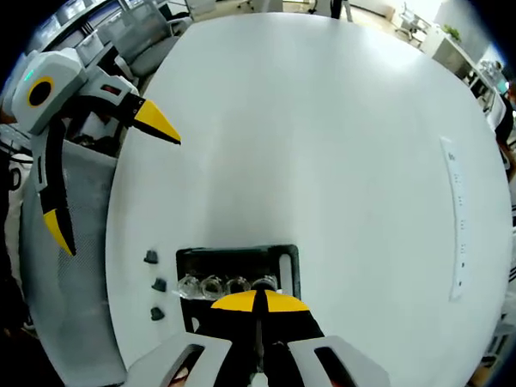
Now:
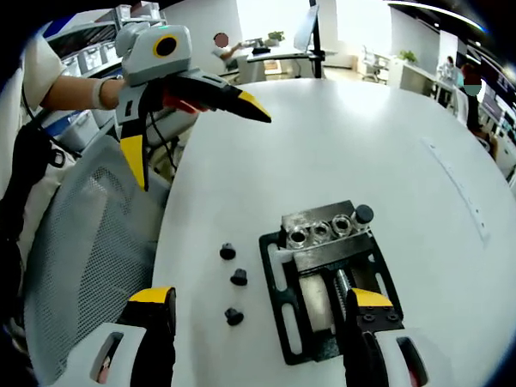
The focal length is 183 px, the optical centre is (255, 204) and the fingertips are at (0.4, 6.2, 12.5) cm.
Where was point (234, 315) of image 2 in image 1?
[156, 314]
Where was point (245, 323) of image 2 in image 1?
[164, 320]
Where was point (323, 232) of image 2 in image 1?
[214, 291]
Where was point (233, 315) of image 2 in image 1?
[156, 313]
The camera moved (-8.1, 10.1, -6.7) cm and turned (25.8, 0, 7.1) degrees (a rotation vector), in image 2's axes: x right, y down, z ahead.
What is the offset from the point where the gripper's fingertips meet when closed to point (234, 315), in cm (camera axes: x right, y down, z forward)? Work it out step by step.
In image 1: (156, 314)
Lens distortion: too large to triangulate
Estimated depth ~ 15.7 cm
Right of the camera ~ -2.1 cm
Down from the camera ~ 11.1 cm
Offset = (right, down, depth) - fingertips = (-2.1, 11.1, 15.7) - (0.4, 6.2, 12.5) = (-2.5, 4.9, 3.2) cm
Would closing now pinch that exact spot? no
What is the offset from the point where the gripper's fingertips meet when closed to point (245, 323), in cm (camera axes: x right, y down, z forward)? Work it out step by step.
In image 1: (164, 320)
Lens distortion: too large to triangulate
Estimated depth ~ 16.2 cm
Right of the camera ~ -1.1 cm
Down from the camera ~ 12.4 cm
Offset = (right, down, depth) - fingertips = (-1.1, 12.4, 16.2) - (0.4, 6.2, 12.5) = (-1.5, 6.2, 3.7) cm
Would closing now pinch that exact spot? no
